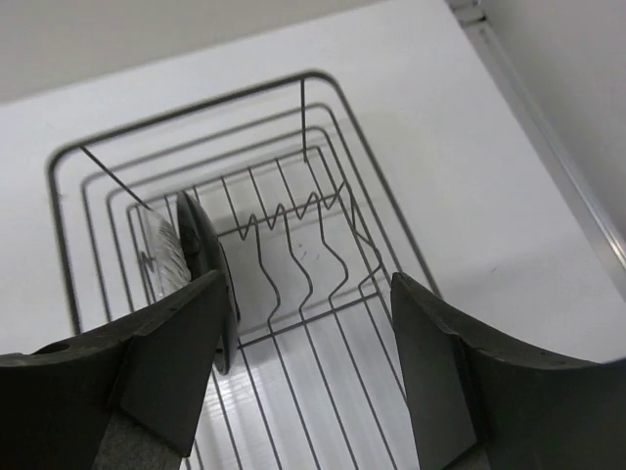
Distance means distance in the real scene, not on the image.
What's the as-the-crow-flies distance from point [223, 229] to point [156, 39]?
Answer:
The distance from point [223, 229] to point [156, 39] is 9.5 in.
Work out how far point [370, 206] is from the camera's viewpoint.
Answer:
The distance between the lens and point [370, 206] is 16.3 in.
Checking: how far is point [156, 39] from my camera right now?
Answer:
Measured from the camera, point [156, 39] is 17.4 in away.
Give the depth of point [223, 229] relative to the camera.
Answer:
The distance between the lens and point [223, 229] is 15.9 in.
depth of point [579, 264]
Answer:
The depth of point [579, 264] is 15.6 in.
